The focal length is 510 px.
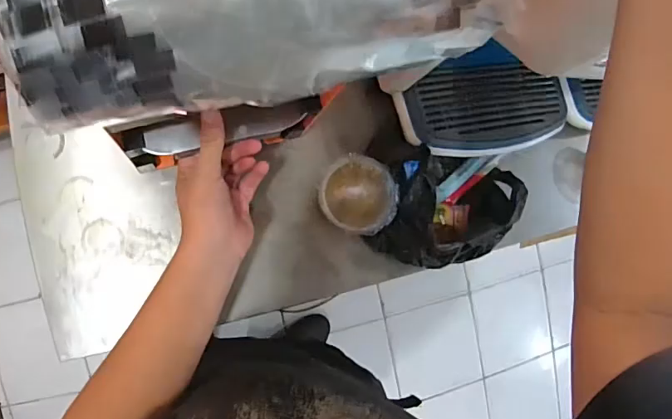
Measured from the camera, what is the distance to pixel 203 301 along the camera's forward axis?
42.1cm

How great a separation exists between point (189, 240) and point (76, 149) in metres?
0.300

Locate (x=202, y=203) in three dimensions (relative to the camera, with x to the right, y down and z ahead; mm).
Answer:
(-114, -6, 431)

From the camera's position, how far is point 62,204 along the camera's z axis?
0.598m

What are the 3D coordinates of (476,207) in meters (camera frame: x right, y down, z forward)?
(0.202, -0.005, 0.716)

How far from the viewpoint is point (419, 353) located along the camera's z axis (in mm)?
1568

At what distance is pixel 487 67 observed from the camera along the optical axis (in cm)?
65.5

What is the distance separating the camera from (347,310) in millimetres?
1505

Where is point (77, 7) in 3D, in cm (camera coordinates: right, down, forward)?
(-7.9, -6.5, 13.6)

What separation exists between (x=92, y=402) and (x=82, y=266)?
0.276 metres

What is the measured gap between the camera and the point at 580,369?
25.8 centimetres

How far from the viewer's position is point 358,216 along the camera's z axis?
0.598 meters

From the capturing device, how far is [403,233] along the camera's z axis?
660 mm

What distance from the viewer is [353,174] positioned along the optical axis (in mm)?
601
